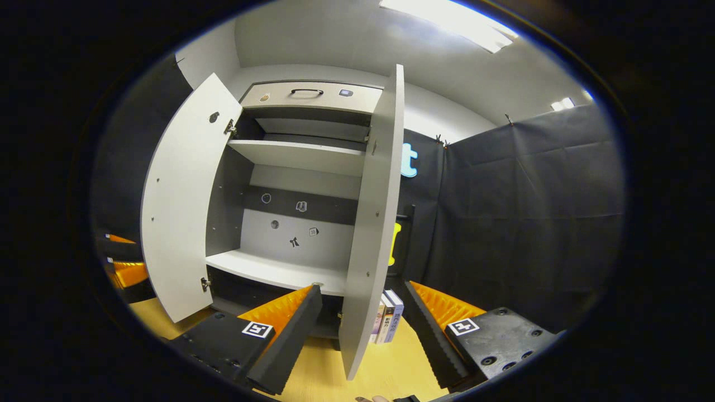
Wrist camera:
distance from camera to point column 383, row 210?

Approx. 22.0 cm.

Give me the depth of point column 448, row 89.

Approx. 162.4 cm.

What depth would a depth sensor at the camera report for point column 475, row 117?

Approx. 180.5 cm.

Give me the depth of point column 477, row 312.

Approx. 7.2 cm.

